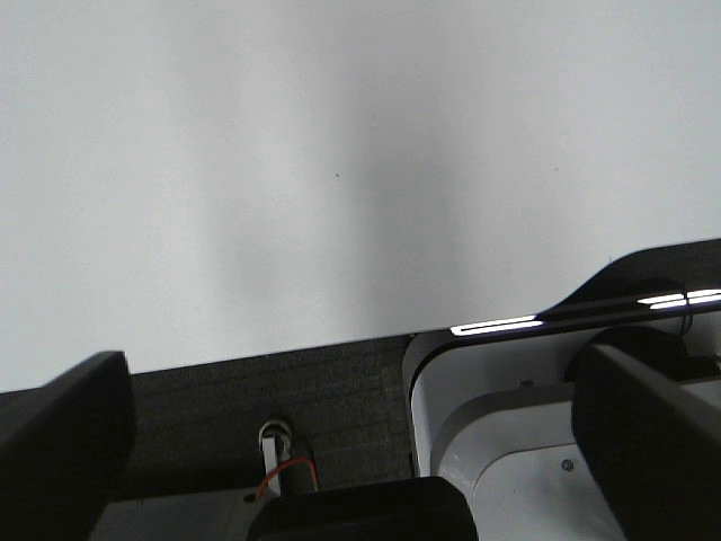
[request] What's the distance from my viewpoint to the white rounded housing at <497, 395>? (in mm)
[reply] 440 millimeters
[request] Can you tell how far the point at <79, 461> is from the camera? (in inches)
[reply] 3.9 inches
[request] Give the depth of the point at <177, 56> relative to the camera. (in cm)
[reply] 24.3 centimeters
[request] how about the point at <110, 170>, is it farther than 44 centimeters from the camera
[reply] nope
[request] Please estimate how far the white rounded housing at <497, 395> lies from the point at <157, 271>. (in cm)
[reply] 29.4 centimeters
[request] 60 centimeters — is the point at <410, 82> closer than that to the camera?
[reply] yep
